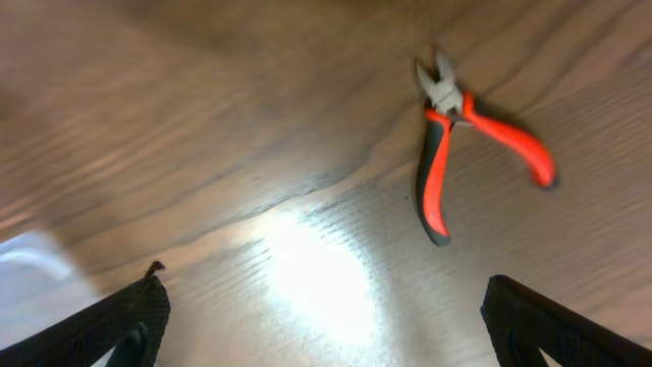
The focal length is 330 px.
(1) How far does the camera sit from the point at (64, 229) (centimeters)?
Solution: approx. 19.7 cm
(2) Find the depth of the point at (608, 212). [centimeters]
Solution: approx. 21.1 cm
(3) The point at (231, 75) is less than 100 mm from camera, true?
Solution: no
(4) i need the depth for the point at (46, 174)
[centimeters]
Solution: approx. 18.5 cm
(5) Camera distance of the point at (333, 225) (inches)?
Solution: approx. 8.1 in
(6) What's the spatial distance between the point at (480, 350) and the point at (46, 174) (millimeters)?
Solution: approx. 310 mm
